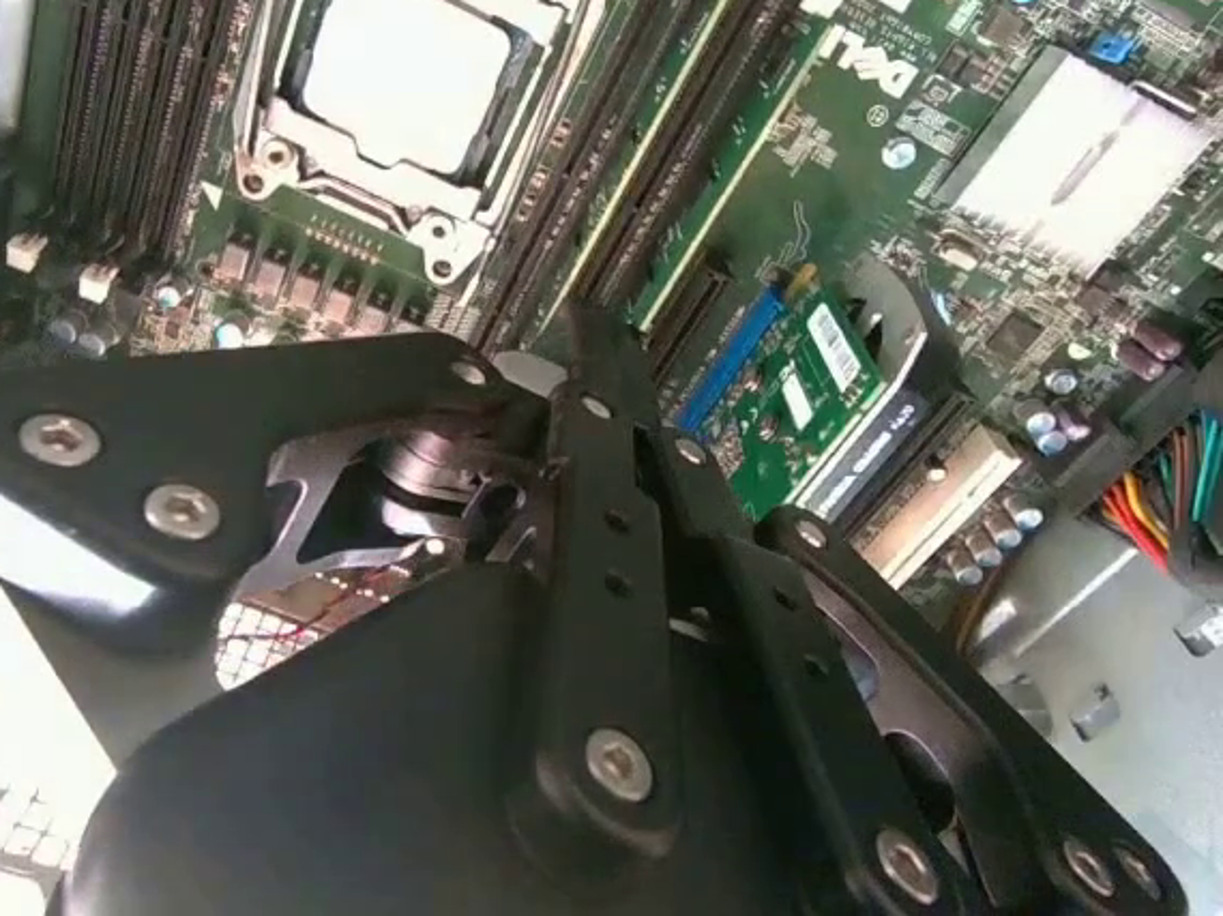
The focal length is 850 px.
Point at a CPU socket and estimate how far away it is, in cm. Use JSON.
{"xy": [404, 61], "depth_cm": 20.6}
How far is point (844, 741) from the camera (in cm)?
7.8
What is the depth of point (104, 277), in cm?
23.2
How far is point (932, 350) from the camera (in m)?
0.17
